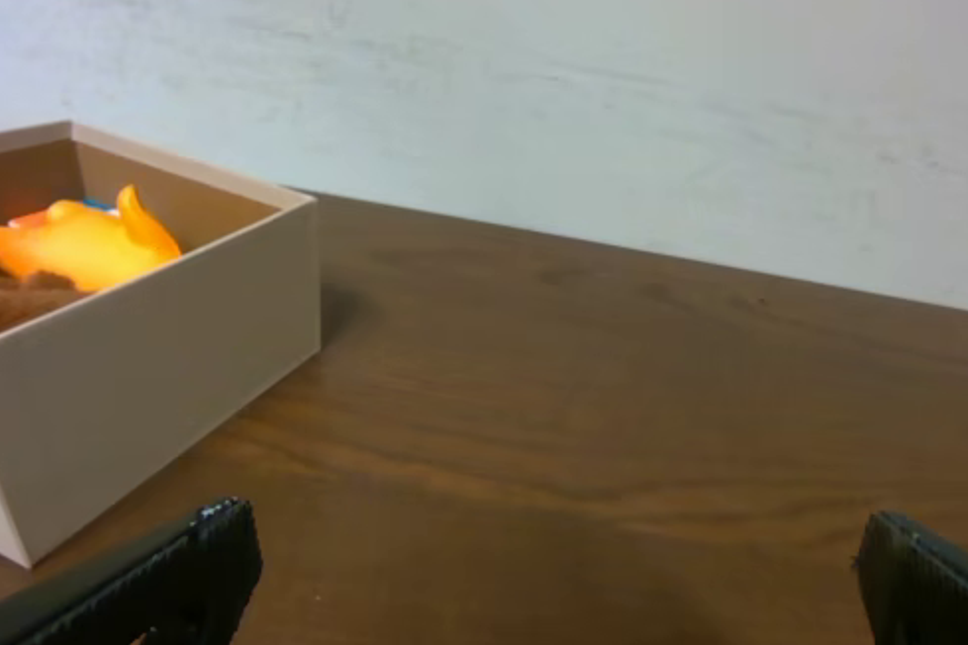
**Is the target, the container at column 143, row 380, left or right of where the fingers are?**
left

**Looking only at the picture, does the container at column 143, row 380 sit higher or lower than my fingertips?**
Higher

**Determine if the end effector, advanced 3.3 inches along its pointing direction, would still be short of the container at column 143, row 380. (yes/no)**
Yes

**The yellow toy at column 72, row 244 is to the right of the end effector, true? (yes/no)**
No

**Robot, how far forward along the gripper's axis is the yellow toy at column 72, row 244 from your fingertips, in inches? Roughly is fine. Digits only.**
10

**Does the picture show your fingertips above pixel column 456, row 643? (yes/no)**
Yes

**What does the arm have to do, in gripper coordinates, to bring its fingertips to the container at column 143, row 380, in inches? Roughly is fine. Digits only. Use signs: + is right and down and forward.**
[-7, 3, 7]

